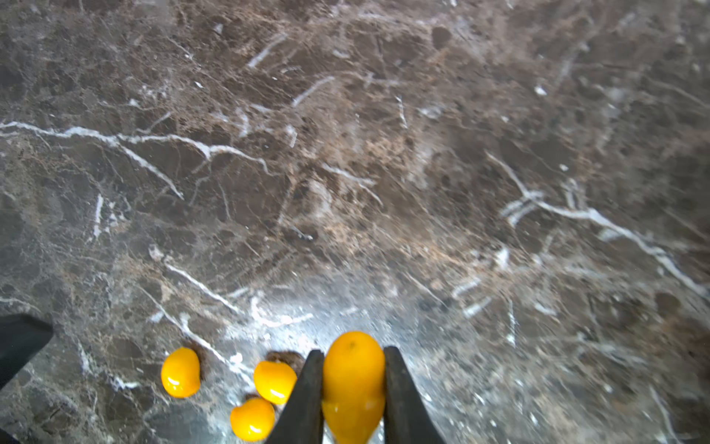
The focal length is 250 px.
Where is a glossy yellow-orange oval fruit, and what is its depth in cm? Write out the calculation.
Position in the image: (252, 418)
Edges: (232, 426), (275, 413)
Size in the image = √((275 − 232)² + (426 − 413)²) = 45 px
Physical size ≈ 3.5 cm
Distance from the camera = focal length × physical size / size in the image = 250 × 3.5 / 45 = 19.4 cm
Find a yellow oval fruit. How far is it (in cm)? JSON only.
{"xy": [181, 366], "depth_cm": 21.1}
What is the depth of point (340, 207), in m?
0.210
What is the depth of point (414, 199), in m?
0.202
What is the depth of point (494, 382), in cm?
19.4
